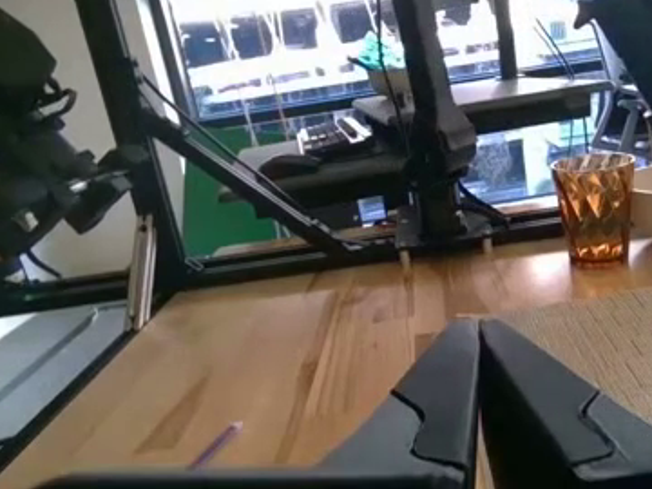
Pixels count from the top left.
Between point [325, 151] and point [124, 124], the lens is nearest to point [124, 124].
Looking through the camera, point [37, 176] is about 471 mm away.
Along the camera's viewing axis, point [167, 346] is 650 mm out.
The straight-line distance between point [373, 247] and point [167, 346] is 276 mm.
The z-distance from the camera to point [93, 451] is 484 mm.
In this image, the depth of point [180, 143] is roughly 761 mm.
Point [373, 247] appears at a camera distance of 769 mm.
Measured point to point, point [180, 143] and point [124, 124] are 68 mm apart.
